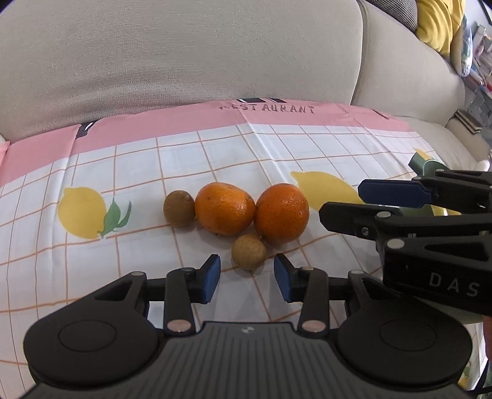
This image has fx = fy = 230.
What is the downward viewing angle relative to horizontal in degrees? 50 degrees
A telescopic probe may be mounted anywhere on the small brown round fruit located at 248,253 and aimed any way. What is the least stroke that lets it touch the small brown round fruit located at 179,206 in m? 0.038 m
